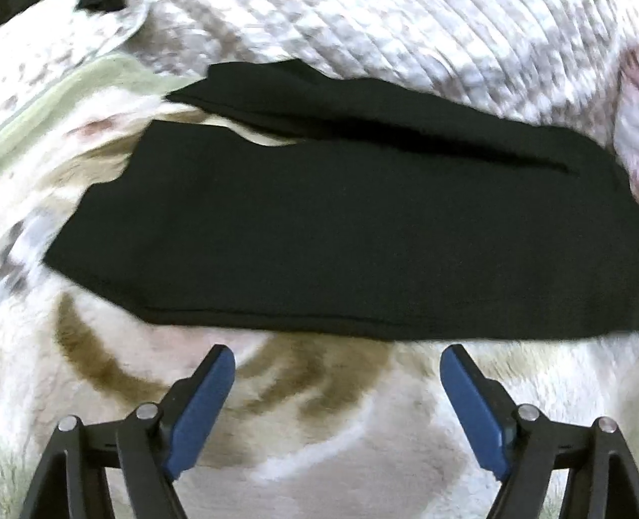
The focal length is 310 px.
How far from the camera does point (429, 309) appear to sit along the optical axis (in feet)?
0.45

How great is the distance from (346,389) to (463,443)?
0.06 metres

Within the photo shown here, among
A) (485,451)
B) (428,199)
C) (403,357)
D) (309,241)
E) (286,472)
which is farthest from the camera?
(428,199)

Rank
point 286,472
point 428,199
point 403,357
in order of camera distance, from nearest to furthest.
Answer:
point 286,472 < point 403,357 < point 428,199

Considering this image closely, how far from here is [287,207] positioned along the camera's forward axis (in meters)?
0.19

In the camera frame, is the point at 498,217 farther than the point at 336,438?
Yes

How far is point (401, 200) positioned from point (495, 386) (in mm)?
137

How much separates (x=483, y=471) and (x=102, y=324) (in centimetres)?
18.4

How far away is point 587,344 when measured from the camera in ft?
0.42

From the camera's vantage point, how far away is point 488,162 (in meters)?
0.24

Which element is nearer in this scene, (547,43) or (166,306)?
(166,306)

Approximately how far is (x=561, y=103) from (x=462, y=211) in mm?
427

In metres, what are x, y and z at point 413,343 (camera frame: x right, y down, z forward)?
(0.042, 0.038, 0.132)

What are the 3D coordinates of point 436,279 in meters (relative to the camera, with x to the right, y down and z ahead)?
(0.058, 0.010, 0.146)

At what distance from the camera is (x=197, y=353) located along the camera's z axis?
12.7cm

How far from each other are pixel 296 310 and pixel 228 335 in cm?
3.4

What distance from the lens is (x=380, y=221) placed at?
177 millimetres

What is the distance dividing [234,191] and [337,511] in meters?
0.18

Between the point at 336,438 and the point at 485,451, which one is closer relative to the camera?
the point at 485,451

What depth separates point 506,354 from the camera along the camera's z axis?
0.417 feet

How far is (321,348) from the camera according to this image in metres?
0.13

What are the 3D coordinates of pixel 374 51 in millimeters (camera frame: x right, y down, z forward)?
(71, -281, 343)

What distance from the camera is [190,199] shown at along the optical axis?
0.580ft
